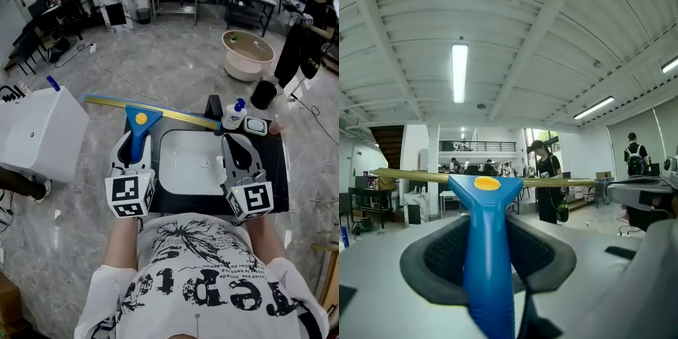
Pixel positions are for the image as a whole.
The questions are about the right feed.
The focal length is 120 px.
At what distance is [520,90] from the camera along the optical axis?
8.103 ft

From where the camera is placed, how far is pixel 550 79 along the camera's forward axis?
2118 mm

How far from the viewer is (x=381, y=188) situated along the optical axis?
83.88 inches

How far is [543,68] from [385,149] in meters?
5.585

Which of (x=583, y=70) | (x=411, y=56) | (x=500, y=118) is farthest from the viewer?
(x=500, y=118)

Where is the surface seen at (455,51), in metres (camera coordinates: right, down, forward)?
(-0.584, -1.431, 0.957)

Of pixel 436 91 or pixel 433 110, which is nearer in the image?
pixel 436 91

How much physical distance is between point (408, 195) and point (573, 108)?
5039mm

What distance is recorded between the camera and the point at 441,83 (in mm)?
1814

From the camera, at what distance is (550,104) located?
3.147 metres

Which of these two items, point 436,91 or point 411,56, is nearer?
point 411,56

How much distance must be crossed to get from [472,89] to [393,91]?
1821mm

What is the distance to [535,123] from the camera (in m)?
4.197

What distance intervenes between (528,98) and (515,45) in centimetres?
154.0

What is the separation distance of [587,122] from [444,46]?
556.7cm

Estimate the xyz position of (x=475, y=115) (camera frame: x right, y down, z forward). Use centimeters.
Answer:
(-99.3, -166.2, 336.1)

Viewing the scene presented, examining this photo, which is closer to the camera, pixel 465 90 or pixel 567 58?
pixel 567 58

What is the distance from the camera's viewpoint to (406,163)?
111.40 inches

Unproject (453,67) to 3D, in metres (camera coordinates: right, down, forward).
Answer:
(-0.715, -1.398, 1.195)

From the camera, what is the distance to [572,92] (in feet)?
8.507

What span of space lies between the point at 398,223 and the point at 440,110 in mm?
3313

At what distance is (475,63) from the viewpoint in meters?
1.541

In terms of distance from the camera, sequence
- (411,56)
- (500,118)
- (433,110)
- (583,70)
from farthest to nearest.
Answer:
(500,118), (433,110), (583,70), (411,56)
